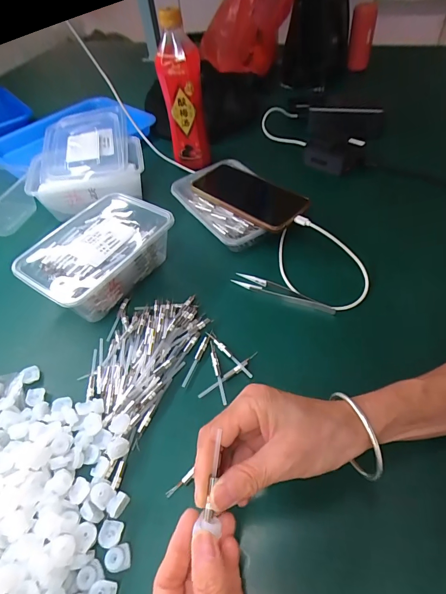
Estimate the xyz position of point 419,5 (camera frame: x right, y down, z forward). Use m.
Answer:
(1.127, -1.676, 2.058)

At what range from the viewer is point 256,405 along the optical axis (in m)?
0.246

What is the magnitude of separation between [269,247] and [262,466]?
0.291m

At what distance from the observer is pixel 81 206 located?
1.780 ft

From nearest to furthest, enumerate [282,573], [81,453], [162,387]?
1. [282,573]
2. [81,453]
3. [162,387]

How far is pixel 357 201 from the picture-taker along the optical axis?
563mm

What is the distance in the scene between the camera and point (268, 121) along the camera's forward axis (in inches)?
27.55

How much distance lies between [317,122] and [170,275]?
0.437 m

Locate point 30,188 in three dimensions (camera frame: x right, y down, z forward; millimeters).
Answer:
(-275, -155, 511)

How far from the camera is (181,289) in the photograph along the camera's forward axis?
0.500m

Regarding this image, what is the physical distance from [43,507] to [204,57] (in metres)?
0.908

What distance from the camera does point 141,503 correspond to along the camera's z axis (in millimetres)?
296

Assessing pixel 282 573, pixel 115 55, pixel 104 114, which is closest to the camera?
pixel 282 573

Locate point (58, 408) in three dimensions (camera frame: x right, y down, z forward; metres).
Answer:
(-0.160, 0.109, 0.349)

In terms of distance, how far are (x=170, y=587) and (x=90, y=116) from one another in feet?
2.168

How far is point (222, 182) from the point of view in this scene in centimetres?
56.9

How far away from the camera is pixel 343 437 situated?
0.771 ft

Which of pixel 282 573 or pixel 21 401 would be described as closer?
pixel 282 573

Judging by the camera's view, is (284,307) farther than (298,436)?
Yes

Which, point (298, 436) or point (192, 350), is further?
point (192, 350)

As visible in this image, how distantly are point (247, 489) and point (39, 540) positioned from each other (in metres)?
0.164

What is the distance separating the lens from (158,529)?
11.18 inches

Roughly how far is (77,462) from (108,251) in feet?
0.733
